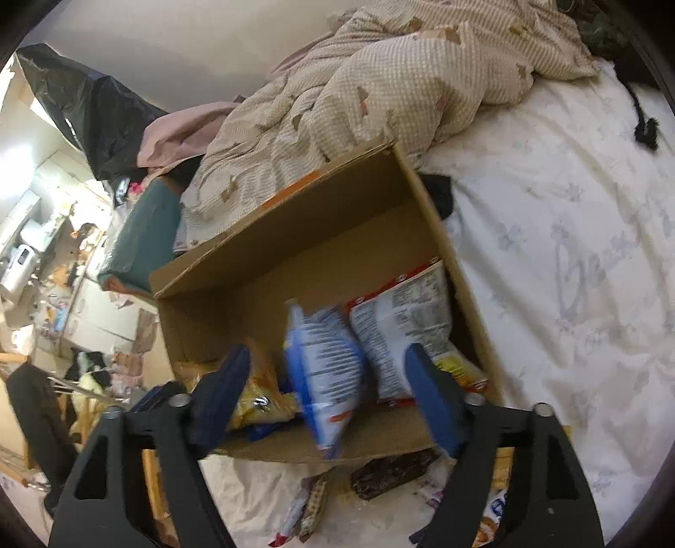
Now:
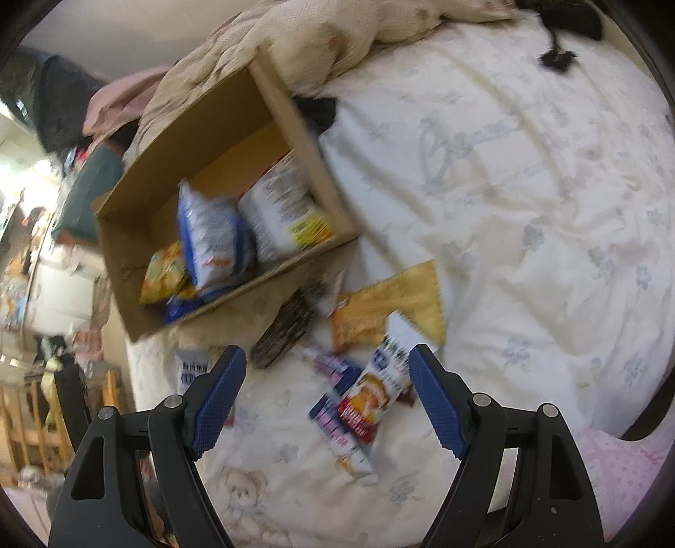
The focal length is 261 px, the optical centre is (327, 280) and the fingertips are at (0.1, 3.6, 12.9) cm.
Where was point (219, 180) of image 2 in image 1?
[323, 277]
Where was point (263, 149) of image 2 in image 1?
[383, 246]
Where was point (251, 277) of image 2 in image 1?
[369, 421]
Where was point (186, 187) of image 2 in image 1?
[298, 311]
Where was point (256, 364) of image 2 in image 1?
[361, 494]
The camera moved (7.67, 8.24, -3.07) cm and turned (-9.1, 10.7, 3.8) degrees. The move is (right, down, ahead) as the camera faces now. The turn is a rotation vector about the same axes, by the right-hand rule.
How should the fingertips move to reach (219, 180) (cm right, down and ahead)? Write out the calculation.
Same point in image 1: (323, 277)
Lens distortion: too large to triangulate
Estimated depth ≈ 29.1 cm
Right of the camera ≈ -13.5 cm
Down from the camera ≈ -12.6 cm
From the fingertips = (right, down, depth) − fingertips = (-13.5, -12.6, 29.1) − (0.1, 3.6, 12.9) = (-13.6, -16.2, 16.2) cm
Is that point where the fingertips would close? no
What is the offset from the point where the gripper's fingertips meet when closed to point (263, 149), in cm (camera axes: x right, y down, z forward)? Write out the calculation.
Same point in image 1: (383, 246)
Lens distortion: too large to triangulate
Estimated depth ≈ 27.1 cm
Right of the camera ≈ -7.5 cm
Down from the camera ≈ -15.4 cm
From the fingertips = (right, down, depth) − fingertips = (-7.5, -15.4, 27.1) − (0.1, 3.6, 12.9) = (-7.6, -19.0, 14.2) cm
Is that point where the fingertips would close? no
